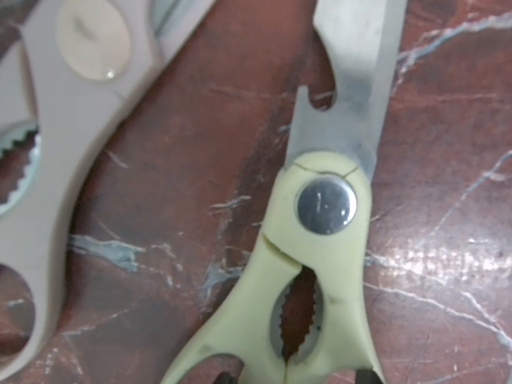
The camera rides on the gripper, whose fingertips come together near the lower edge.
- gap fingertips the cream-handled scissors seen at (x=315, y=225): 5.0 cm
